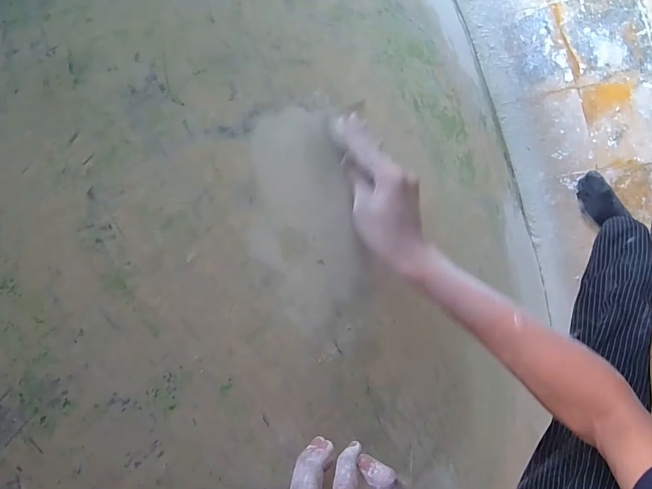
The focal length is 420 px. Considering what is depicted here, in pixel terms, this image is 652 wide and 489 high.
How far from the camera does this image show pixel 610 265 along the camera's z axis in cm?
75.6

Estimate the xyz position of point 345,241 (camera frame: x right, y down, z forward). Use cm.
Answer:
(1.8, -0.3, 40.2)

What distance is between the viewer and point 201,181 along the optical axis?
287mm

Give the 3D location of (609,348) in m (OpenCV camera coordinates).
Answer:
(0.493, 0.181, 0.604)

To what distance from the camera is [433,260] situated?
0.382 meters

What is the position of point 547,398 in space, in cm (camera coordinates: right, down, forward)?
(19.6, 13.9, 32.3)

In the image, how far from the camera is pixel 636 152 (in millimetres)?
755

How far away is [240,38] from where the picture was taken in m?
0.328

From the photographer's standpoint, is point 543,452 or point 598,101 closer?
point 543,452

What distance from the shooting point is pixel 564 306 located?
1.024 m

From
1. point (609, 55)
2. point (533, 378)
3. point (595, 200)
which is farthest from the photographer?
point (595, 200)

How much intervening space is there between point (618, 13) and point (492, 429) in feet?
2.879

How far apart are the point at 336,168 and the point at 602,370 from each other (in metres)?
0.312

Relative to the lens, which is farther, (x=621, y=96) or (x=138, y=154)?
(x=621, y=96)

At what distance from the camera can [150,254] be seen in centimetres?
25.2

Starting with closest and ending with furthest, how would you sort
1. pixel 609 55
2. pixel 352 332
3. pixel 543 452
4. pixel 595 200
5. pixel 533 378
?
pixel 533 378 → pixel 352 332 → pixel 543 452 → pixel 609 55 → pixel 595 200

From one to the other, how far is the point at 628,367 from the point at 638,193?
474 millimetres

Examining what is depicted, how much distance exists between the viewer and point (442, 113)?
2.085 ft

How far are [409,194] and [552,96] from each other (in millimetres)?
667

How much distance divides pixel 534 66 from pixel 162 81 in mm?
836

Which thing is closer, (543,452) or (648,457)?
(648,457)

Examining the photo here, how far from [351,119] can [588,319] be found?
63.6 cm

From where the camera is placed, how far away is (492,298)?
35.5 cm
